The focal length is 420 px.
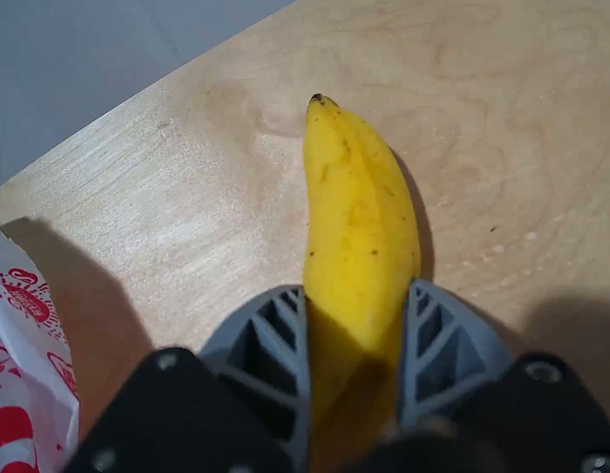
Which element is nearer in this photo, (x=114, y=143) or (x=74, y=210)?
(x=74, y=210)

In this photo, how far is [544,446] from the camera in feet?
0.198

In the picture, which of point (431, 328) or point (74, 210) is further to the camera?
point (74, 210)

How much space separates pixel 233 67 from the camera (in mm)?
251

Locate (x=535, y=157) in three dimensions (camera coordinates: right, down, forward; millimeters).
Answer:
(86, -28, 143)

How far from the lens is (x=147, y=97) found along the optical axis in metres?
0.267

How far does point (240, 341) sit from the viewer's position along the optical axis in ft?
0.302

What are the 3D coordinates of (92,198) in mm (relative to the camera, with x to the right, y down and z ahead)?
(-116, -18, 227)

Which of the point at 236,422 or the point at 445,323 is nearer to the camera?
the point at 236,422

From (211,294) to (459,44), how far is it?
16.6 centimetres

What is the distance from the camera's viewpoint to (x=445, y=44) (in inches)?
7.61

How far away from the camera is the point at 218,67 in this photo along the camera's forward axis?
0.257 metres

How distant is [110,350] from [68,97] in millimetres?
1374

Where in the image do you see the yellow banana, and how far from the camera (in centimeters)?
(356,195), 11.8 centimeters

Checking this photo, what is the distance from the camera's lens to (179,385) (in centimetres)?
7.9

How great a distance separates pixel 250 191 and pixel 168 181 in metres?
0.052

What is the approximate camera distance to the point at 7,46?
1086 millimetres

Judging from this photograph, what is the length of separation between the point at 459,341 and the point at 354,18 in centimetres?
21.3
